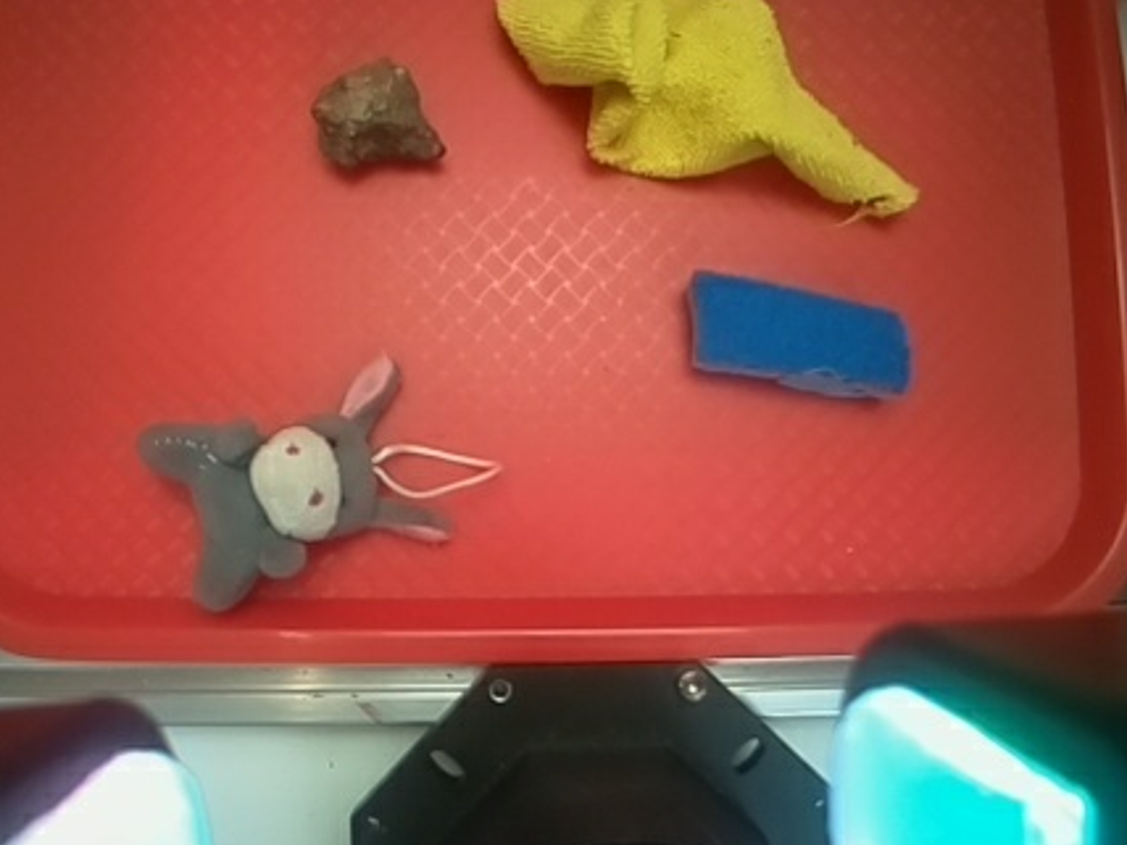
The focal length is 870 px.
Q1. Does a leftward nudge carry the tray @ (135,243) away from the centre or toward the centre of the image?
A1. Away from the centre.

Q2. Which way does the tray @ (135,243) travel if it's shoved outward, away from the photo's middle, left or right?
A2. Left.

